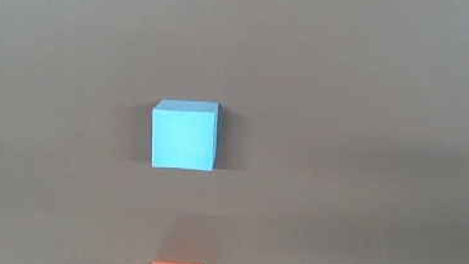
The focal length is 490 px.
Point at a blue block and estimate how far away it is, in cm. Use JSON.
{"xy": [184, 125], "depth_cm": 47.2}
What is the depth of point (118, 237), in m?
0.583
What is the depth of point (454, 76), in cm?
51.4
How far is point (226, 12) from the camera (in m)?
0.510
